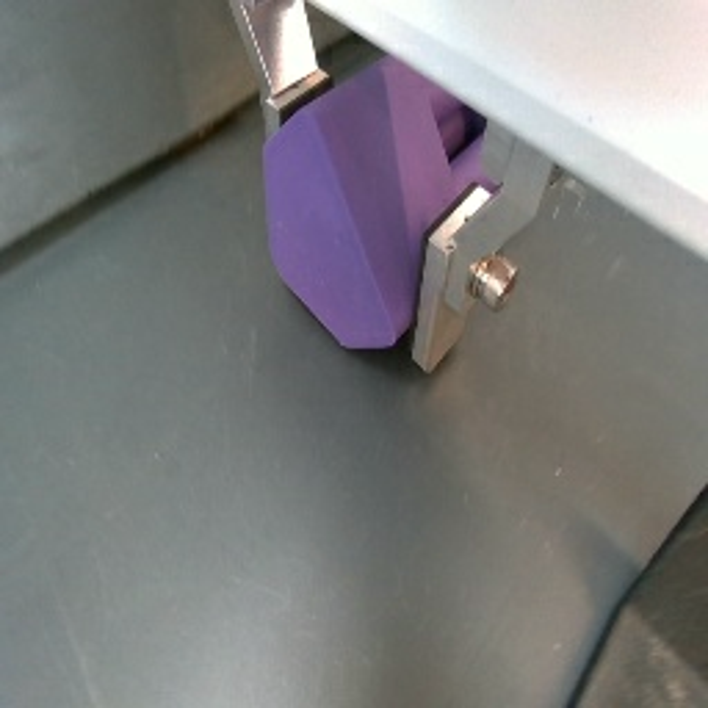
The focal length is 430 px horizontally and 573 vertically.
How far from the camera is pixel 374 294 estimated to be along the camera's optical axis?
0.120 m

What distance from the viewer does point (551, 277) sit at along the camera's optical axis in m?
0.157

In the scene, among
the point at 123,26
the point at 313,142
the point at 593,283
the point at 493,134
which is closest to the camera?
the point at 493,134

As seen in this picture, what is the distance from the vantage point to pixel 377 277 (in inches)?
4.65

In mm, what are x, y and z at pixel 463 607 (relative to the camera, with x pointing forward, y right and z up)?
(107, 29, -48)

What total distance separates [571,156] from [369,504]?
0.275 feet

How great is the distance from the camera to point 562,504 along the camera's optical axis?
0.118m

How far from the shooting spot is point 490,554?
0.113 meters

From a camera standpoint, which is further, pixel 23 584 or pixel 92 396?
pixel 92 396

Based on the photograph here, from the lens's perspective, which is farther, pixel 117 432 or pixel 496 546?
pixel 117 432

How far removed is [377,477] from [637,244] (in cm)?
12.4

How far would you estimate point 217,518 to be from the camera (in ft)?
0.394

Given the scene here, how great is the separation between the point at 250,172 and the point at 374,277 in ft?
0.332

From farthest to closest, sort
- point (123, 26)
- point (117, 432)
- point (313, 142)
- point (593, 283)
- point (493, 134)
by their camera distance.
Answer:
point (123, 26)
point (593, 283)
point (117, 432)
point (313, 142)
point (493, 134)

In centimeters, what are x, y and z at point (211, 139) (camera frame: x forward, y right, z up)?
(20.7, -6.5, 7.7)

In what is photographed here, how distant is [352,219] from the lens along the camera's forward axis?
0.114 metres

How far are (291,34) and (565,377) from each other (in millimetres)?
116

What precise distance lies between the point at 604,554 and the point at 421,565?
48mm

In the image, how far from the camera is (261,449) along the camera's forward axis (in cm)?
13.0

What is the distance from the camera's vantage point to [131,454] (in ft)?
0.428

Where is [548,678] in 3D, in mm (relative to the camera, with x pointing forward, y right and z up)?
(99, 47, -57)

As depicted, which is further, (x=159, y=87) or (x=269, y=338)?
(x=159, y=87)

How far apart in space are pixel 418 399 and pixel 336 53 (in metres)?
0.168
